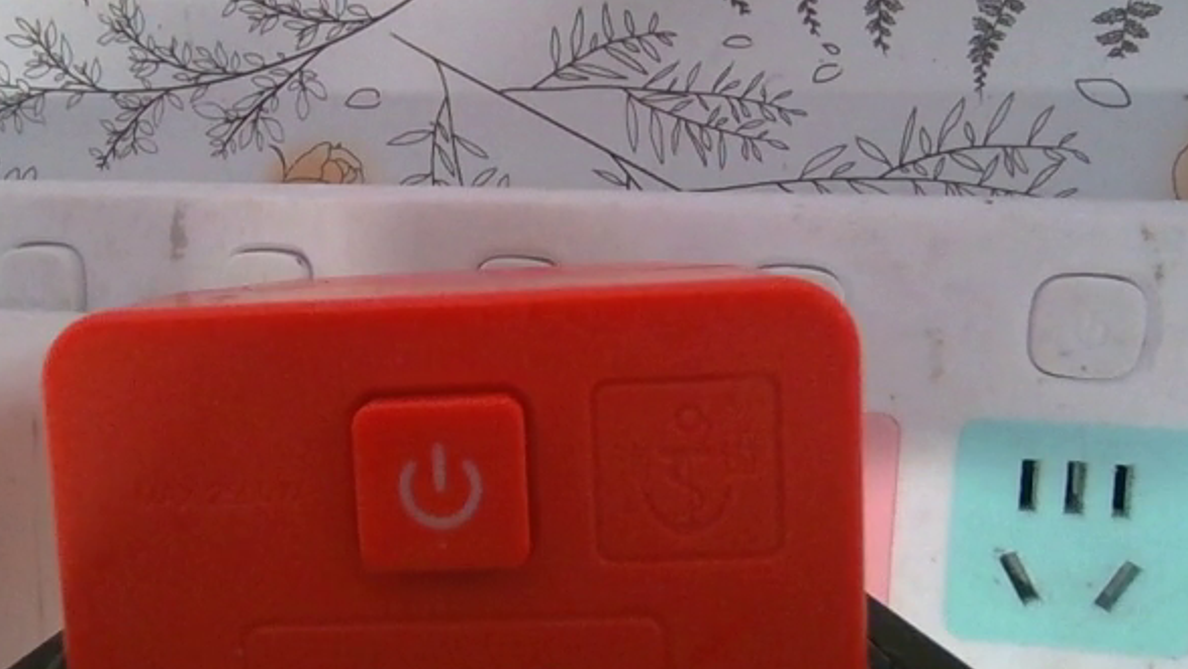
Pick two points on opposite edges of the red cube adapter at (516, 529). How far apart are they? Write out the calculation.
True size: about 6.0 cm
Edges: (59, 529), (859, 529)
Size in the image = 859 - 59 = 800 px
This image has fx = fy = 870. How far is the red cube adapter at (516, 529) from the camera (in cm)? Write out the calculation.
Depth = focal length * true size / size in the image = 870 * 6.0 / 800 = 6.5 cm
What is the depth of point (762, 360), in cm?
6.3
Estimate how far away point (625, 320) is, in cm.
6.3
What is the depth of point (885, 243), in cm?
12.8
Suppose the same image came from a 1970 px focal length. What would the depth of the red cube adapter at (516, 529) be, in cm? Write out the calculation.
Depth = focal length * true size / size in the image = 1970 * 6.0 / 800 = 14.8 cm
